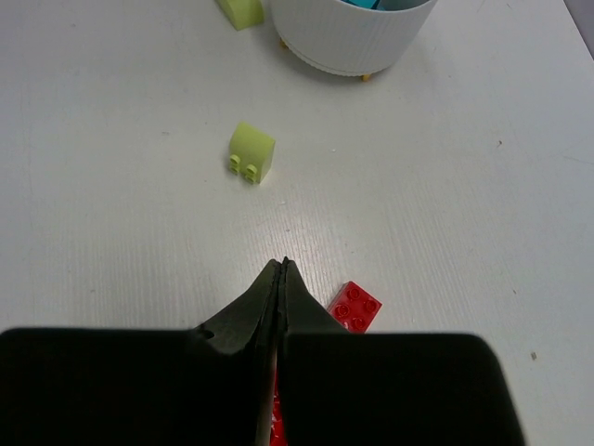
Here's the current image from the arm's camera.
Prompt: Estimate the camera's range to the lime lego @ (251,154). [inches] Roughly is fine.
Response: Close to 11 inches.

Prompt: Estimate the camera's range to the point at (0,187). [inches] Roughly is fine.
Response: About 11 inches.

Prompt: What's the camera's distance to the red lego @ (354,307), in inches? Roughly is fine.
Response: Roughly 11 inches.

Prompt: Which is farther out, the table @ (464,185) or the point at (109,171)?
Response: The more distant is the table @ (464,185).

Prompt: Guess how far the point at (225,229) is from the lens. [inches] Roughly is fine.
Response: The point at (225,229) sits about 12 inches away.

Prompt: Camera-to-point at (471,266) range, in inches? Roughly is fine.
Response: The camera is 13 inches from the point at (471,266).

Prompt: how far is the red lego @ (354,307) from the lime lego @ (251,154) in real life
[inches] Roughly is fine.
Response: Best guess: 6 inches.

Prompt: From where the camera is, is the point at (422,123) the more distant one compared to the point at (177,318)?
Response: yes

